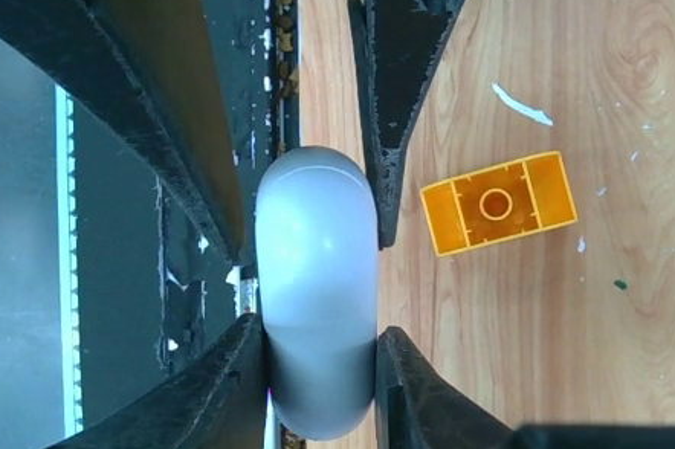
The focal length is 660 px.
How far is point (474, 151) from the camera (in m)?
0.32
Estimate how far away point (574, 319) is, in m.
0.31
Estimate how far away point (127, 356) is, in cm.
36.4
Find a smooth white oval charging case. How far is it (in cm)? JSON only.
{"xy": [315, 260], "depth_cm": 12.0}
